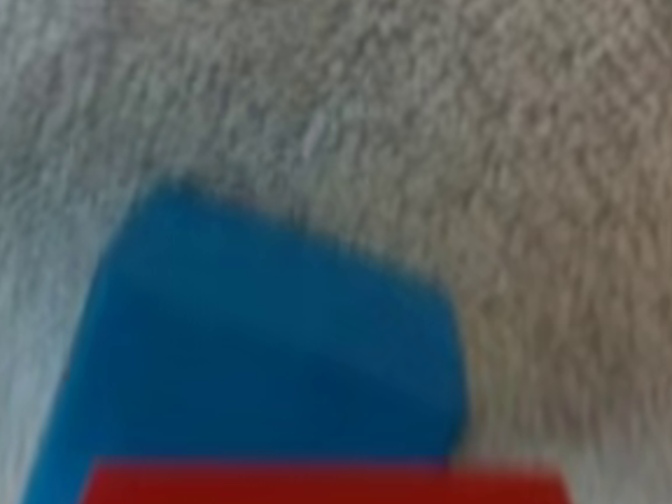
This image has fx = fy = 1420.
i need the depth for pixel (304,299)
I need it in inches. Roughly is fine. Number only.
7
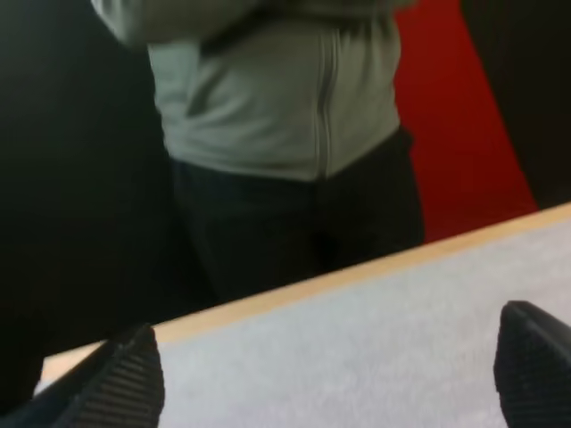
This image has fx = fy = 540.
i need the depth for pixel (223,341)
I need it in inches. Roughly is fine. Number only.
24
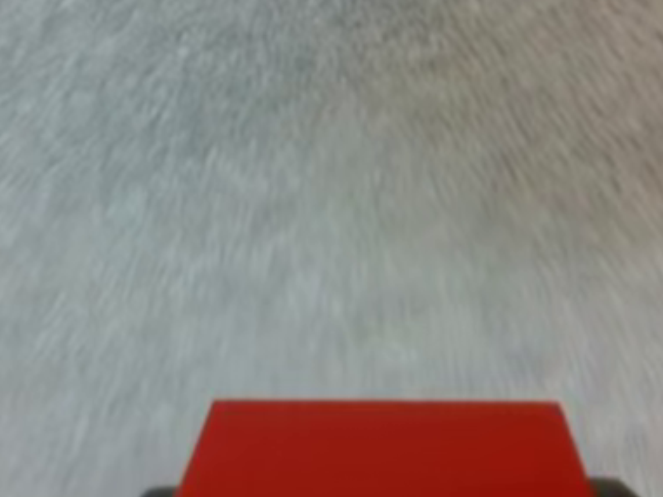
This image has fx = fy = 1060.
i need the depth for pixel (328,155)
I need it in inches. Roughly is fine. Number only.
9
